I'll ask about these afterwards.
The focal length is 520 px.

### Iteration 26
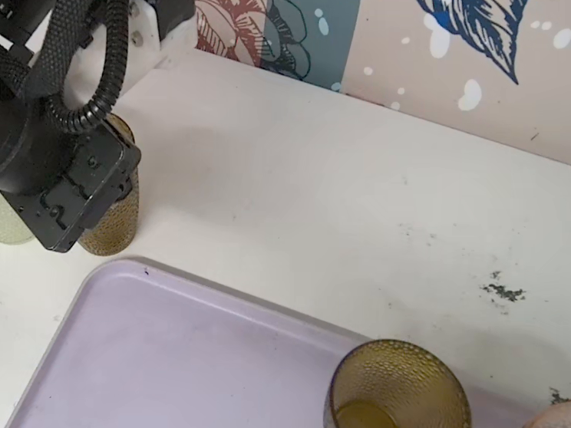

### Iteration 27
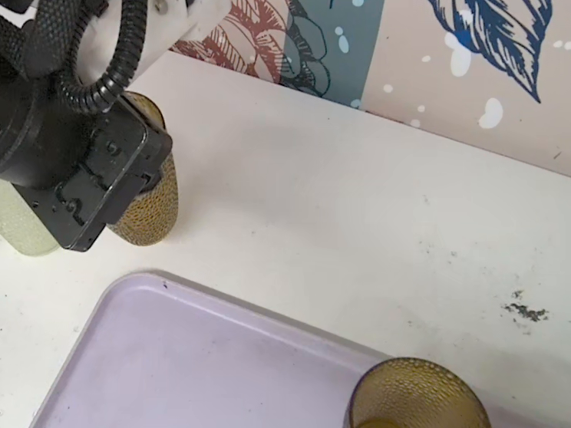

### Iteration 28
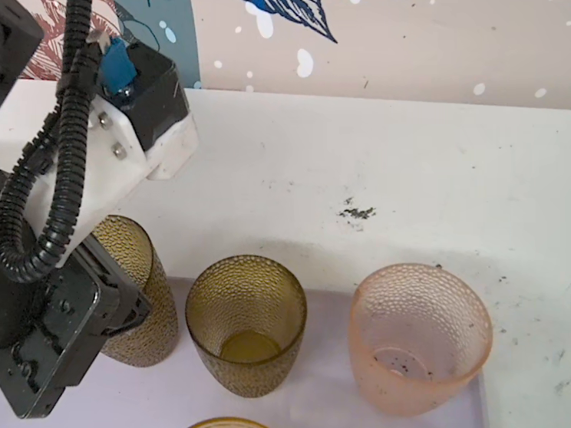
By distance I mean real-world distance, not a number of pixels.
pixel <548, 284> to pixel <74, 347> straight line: 14.0in
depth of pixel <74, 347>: 7.5in
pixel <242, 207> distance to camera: 18.5in
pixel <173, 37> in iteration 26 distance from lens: 11.0in
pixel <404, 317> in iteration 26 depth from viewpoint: 16.6in
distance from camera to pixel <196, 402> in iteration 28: 14.1in
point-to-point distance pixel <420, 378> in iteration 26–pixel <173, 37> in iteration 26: 9.3in
